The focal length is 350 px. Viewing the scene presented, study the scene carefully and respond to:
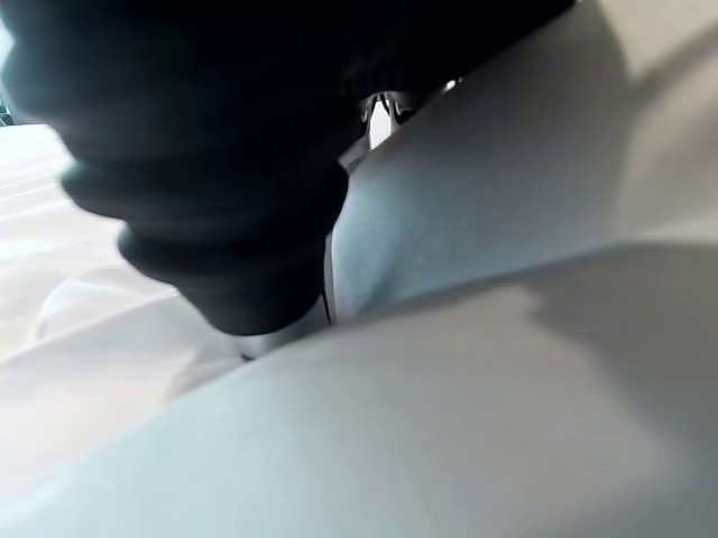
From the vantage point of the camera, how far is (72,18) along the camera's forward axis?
10.1cm

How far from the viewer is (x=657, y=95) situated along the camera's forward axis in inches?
6.99

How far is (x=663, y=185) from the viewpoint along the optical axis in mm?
174

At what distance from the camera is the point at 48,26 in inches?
4.04

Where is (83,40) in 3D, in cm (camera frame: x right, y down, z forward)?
(-7.7, -7.3, 10.4)

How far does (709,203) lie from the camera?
167 millimetres

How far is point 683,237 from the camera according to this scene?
16.9 cm

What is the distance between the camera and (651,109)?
17.9 cm

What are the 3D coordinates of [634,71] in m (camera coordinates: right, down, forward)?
(0.151, -0.111, 0.181)

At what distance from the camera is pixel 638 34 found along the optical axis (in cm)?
17.8

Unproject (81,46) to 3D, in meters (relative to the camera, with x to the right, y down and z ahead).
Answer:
(-0.078, -0.072, 0.105)

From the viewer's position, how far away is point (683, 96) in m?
0.172
